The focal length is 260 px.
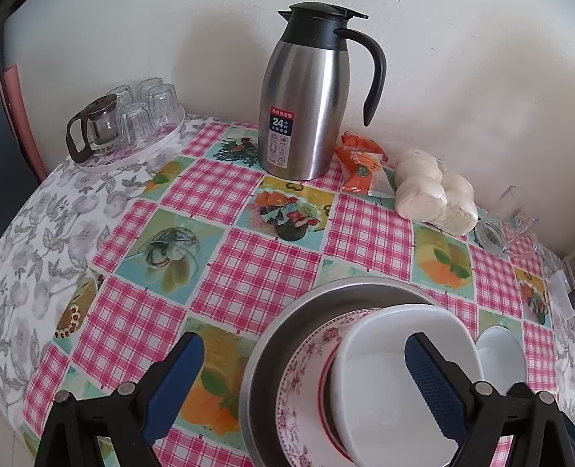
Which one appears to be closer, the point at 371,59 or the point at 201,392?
the point at 201,392

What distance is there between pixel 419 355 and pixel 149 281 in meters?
0.290

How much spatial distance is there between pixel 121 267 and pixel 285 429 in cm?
27.0

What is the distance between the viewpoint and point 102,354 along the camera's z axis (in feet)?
0.691

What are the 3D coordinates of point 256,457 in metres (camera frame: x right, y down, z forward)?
(-0.026, 0.160, 0.133)

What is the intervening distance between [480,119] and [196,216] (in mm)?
533

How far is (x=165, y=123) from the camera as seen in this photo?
1.516 feet

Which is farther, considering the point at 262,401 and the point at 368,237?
the point at 368,237

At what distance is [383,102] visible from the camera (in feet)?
1.383

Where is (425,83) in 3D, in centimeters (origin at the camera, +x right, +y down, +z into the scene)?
(24.1, -28.3, 35.9)

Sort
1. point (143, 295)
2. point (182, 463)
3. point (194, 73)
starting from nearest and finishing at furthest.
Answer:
1. point (182, 463)
2. point (143, 295)
3. point (194, 73)

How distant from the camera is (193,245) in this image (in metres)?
0.313

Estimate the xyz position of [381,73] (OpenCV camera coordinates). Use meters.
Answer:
(0.111, -0.203, 0.260)

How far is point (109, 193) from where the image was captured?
1.187 ft

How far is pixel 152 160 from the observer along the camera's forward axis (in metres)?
0.419

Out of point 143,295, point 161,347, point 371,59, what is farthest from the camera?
point 371,59

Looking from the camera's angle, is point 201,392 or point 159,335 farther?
point 159,335

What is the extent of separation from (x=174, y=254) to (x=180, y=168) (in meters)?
0.173

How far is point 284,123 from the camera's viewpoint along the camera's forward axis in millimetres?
334

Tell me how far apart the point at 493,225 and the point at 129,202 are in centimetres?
61.0

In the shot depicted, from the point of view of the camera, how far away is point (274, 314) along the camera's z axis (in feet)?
0.881

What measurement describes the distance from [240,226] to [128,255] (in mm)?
159

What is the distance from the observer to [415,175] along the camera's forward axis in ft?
1.163
